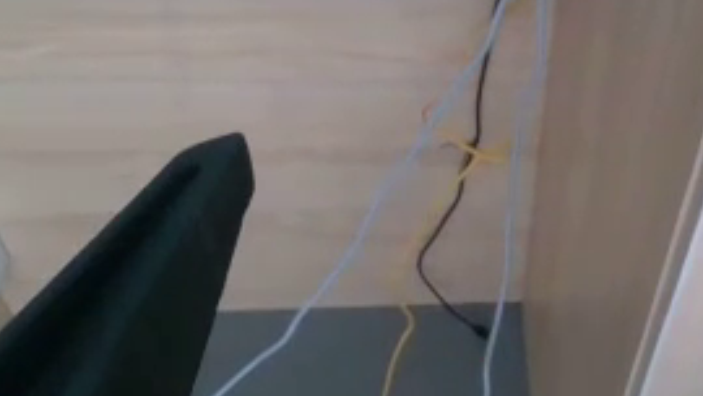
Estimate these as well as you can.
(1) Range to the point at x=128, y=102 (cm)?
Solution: 104.0 cm.
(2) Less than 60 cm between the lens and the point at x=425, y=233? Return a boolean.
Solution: False
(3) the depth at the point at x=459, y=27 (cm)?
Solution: 91.5 cm.
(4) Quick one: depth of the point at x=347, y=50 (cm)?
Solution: 95.6 cm.
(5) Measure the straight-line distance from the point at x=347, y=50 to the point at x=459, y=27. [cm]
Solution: 12.6 cm.
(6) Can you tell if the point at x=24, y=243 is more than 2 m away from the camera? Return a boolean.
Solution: False
